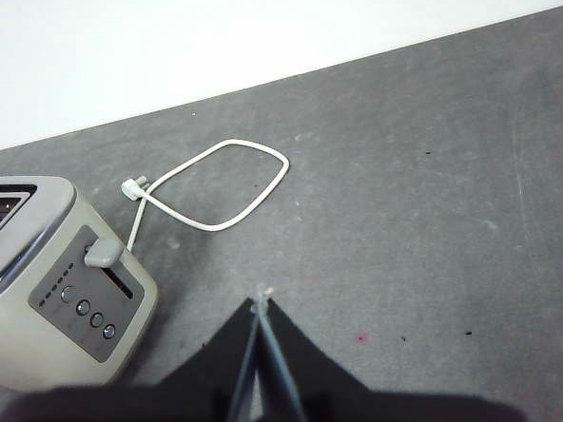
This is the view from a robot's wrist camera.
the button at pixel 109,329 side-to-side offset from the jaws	Left: 14.7 cm
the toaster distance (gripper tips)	28.3 cm
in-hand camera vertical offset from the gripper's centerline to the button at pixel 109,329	Down: 16.8 cm
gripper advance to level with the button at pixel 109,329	22.7 cm
